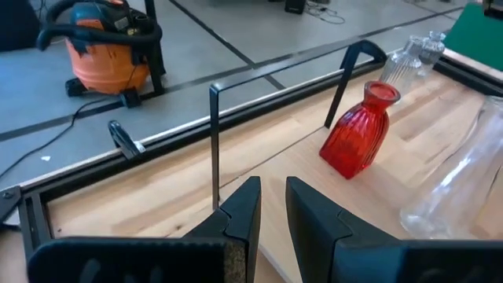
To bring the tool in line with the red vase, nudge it right.
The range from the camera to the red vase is thirty centimetres.
